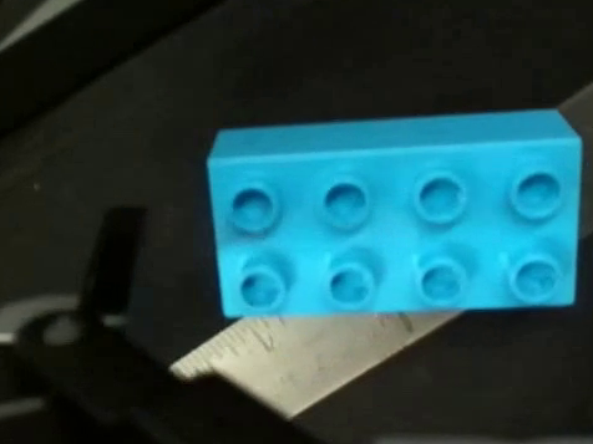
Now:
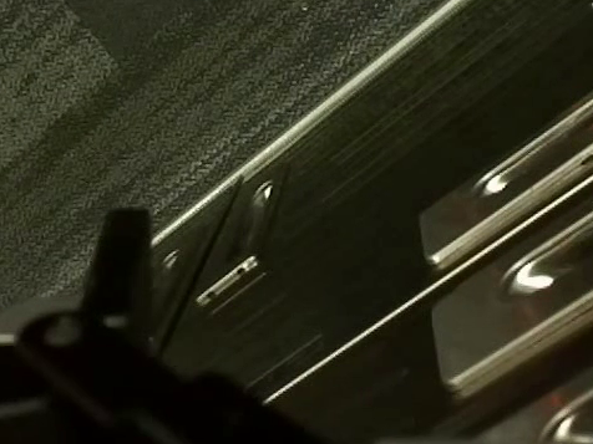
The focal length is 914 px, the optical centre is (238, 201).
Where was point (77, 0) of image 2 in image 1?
hidden
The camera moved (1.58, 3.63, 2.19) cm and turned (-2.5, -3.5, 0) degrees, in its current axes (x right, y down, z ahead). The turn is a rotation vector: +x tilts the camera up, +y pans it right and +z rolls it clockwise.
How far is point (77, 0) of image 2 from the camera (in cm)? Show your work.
Same point in image 1: hidden, so can't triangulate
Depth: about 107.0 cm
